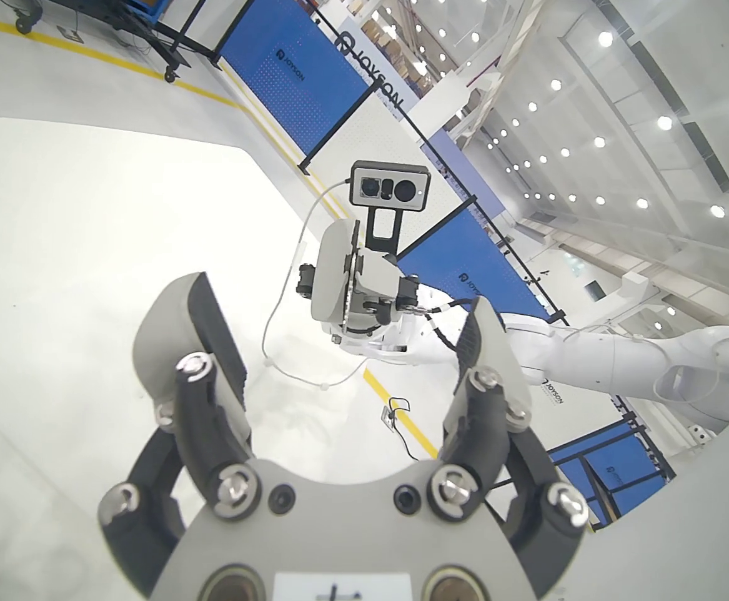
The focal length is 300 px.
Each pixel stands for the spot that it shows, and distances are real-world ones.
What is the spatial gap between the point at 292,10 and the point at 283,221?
10.487 ft

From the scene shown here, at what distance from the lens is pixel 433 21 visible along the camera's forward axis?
5.652 meters

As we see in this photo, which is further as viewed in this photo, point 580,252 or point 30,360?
point 580,252

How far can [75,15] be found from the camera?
5.221 feet

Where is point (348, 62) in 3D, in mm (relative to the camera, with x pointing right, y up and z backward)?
(-149, 2229, -2671)

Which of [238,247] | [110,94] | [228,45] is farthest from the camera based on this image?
[228,45]

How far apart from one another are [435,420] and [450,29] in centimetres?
702.9

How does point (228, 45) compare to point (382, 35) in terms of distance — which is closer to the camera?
point (228, 45)

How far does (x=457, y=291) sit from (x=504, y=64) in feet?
14.215

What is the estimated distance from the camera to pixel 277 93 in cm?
289.2

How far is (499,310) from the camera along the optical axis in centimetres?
320.3

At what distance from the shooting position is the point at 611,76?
4.024m

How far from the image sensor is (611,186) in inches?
210.05

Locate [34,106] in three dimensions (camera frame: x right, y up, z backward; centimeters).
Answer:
(-144.0, 84.5, -108.1)

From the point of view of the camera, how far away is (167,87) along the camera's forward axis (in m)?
2.015

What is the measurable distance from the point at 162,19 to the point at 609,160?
260.03 inches

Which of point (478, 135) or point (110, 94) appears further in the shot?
point (478, 135)

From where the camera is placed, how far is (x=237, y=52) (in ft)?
9.233

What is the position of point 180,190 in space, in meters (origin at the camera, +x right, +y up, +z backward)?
(-0.304, 0.182, -0.466)

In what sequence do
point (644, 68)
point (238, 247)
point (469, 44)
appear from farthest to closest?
point (469, 44) → point (644, 68) → point (238, 247)

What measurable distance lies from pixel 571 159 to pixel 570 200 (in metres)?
0.957

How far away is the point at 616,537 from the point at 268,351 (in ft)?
1.552

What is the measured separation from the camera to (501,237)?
2967 mm
